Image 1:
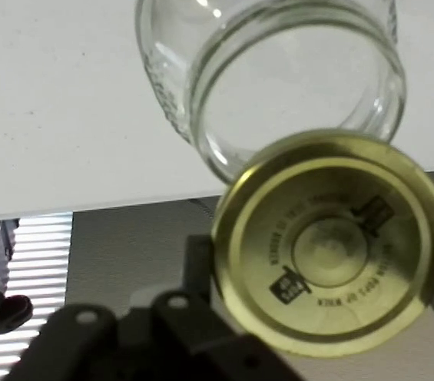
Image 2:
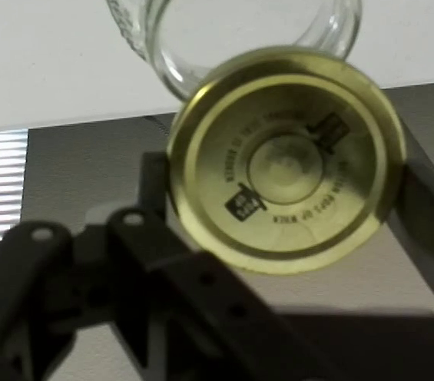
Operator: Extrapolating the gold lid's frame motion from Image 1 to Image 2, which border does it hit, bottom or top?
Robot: top
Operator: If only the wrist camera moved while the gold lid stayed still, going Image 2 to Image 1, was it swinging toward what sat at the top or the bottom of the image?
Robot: the top
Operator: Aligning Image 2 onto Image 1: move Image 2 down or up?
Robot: down
